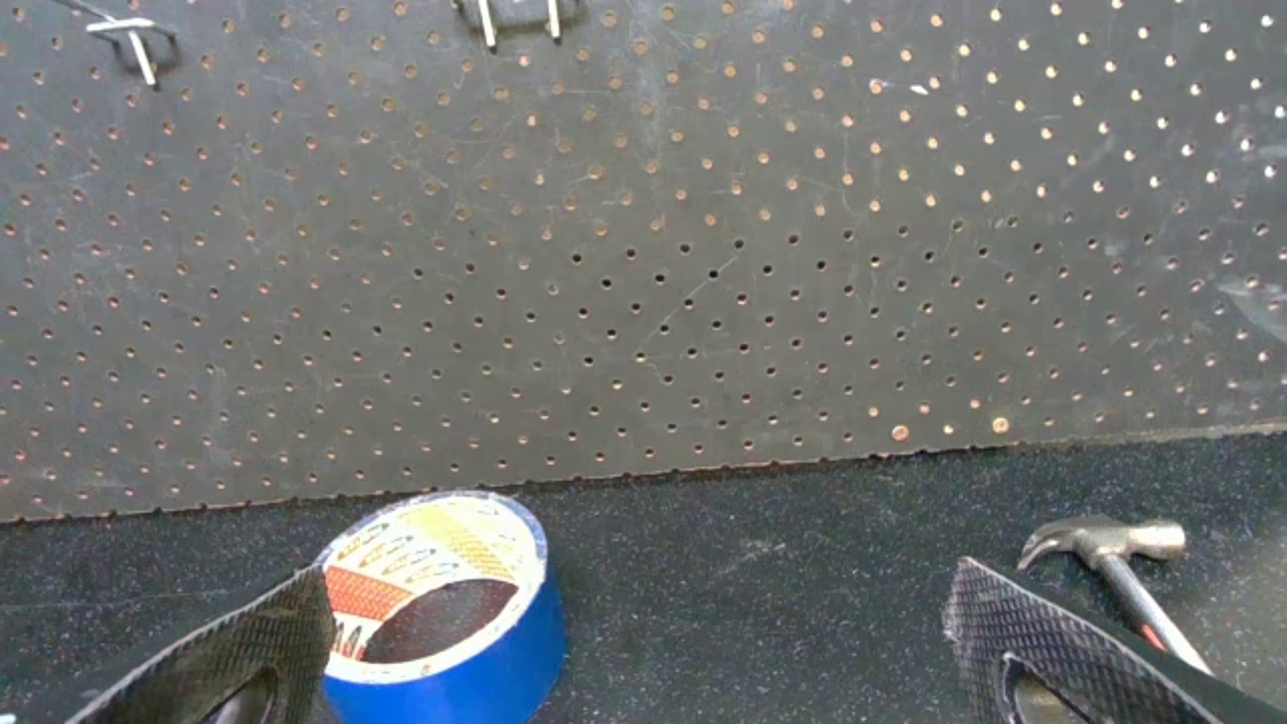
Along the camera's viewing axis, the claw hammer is 267mm out.
